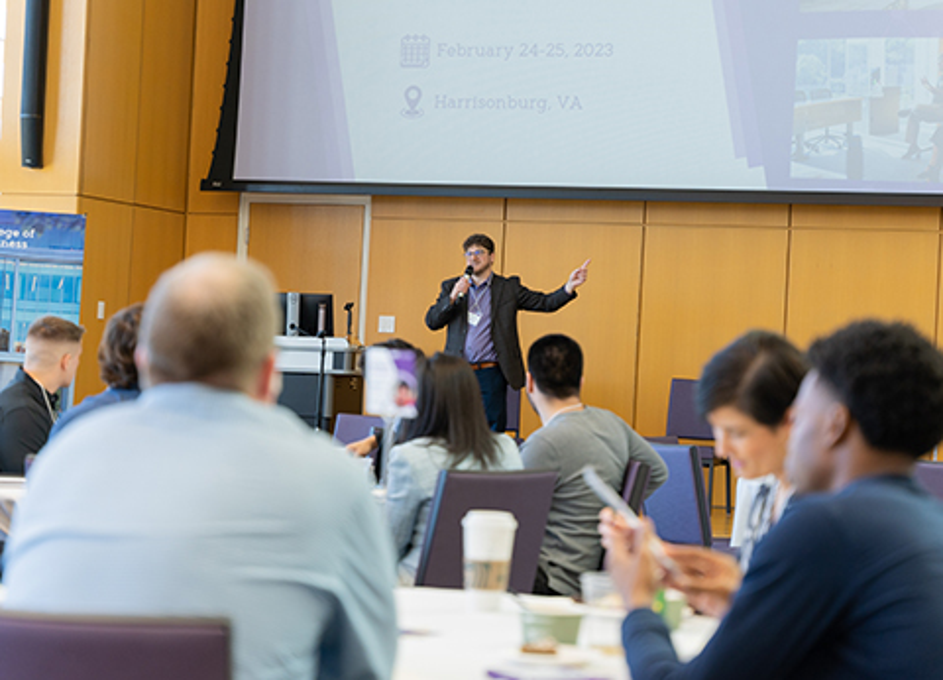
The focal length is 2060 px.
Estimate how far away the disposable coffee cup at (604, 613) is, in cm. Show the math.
Edge pixels: (603, 572), (601, 652)
Physical size ≈ 12.6 cm
Size in the image = √((603 - 601)² + (652 - 572)²) = 80 px
Depth = focal length × physical size / size in the image = 2060 × 12.6 / 80 = 324.4 cm
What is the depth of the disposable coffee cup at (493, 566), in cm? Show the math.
Edge pixels: (489, 510), (489, 611)
Physical size ≈ 17.9 cm
Size in the image = 611 - 510 = 101 px
Depth = focal length × physical size / size in the image = 2060 × 17.9 / 101 = 365.1 cm
